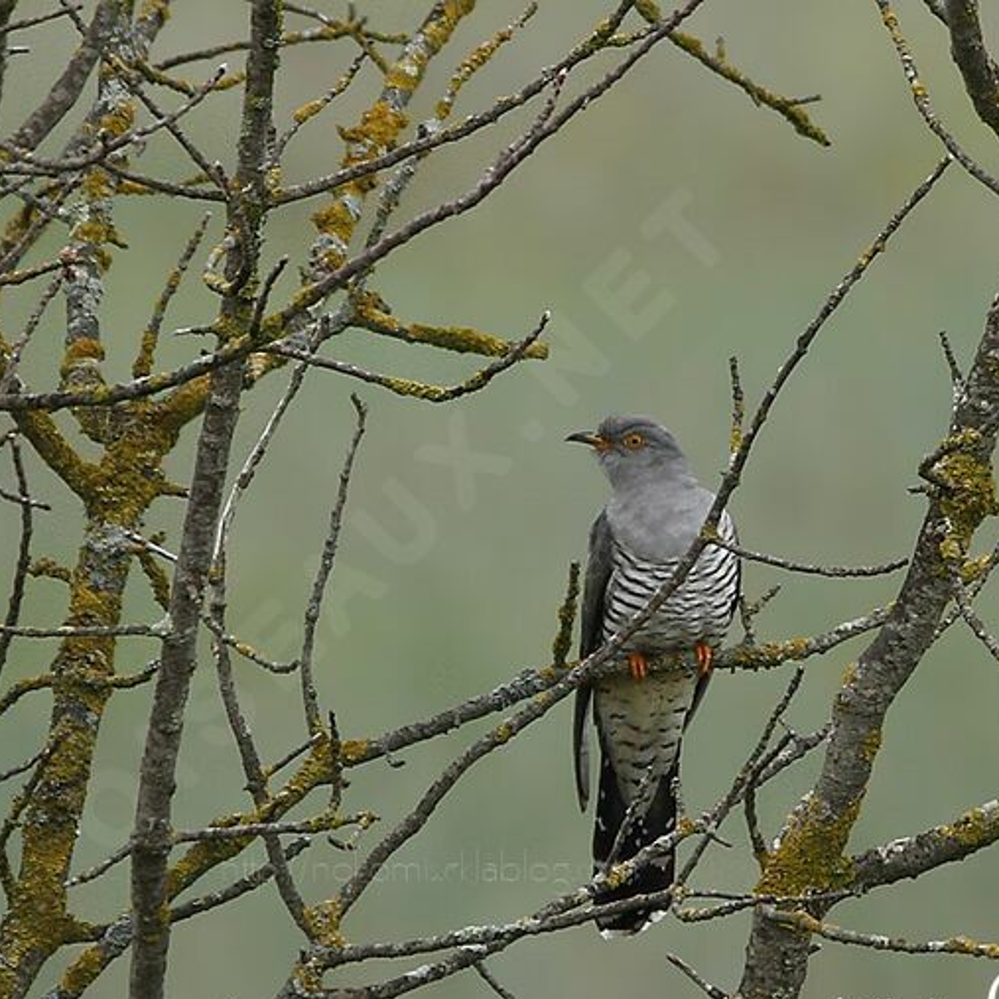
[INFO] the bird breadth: 7 cm
